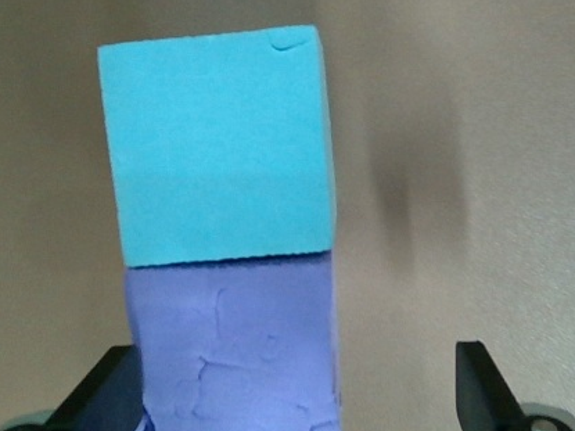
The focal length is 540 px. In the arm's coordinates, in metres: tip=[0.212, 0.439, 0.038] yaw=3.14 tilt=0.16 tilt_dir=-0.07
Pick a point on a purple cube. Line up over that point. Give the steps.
Purple cube: pixel (239, 367)
Going straight down, the gripper lands at: (298, 349)
Error right in the image ≈ -0.014 m
Error up in the image ≈ 0.002 m
Image right, in the arm's axes = (cos(yaw), sin(yaw)) = (cos(3.14), sin(3.14)) = (-1.000, 0.002)
Image up, in the arm's axes = (-sin(yaw), cos(yaw)) = (-0.002, -1.000)
Move = error right × image right + error up × image up = -0.014 × (-1.000, 0.002) + 0.002 × (-0.002, -1.000) = (0.014, -0.002) m
Target = tip + move = (0.212, 0.439) + (0.014, -0.002) = (0.226, 0.437) m
Distance to move = √(0.014² + (-0.002)²) = 0.014 m
Already lined up (within 0.02 m)? 0.014 < 0.02, so yes
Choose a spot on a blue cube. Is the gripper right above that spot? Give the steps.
Blue cube: pixel (220, 151)
Going straight down, the gripper lands at: (298, 349)
Error right in the image ≈ -0.016 m
Error up in the image ≈ 0.062 m
Image right, in the arm's axes = (cos(yaw), sin(yaw)) = (cos(3.14), sin(3.14)) = (-1.000, 0.002)
Image up, in the arm's axes = (-sin(yaw), cos(yaw)) = (-0.002, -1.000)
Move = error right × image right + error up × image up = -0.016 × (-1.000, 0.002) + 0.062 × (-0.002, -1.000) = (0.016, -0.062) m
Target = tip + move = (0.212, 0.439) + (0.016, -0.062) = (0.228, 0.377) m
Distance to move = √(0.016² + (-0.062)²) = 0.064 m
Lined up (within 0.02 m)? 0.064 ≥ 0.02, so no
